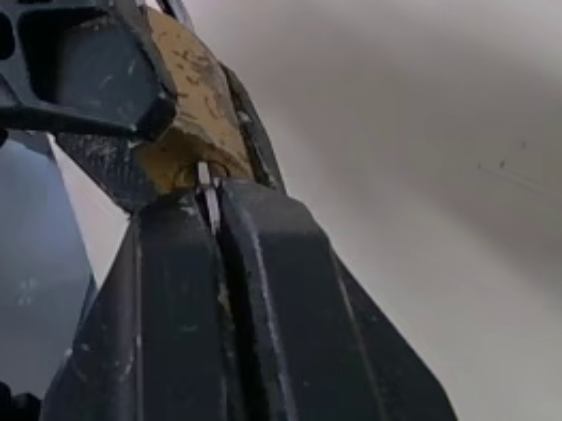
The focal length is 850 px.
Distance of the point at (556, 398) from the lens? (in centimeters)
20.0 centimeters.
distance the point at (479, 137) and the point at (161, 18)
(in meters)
0.134 meters.
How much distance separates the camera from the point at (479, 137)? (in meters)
0.234 meters.
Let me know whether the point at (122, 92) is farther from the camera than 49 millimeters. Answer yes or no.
Yes.
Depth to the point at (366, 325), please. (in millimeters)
72 millimeters.
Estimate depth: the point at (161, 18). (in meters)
0.119 meters.
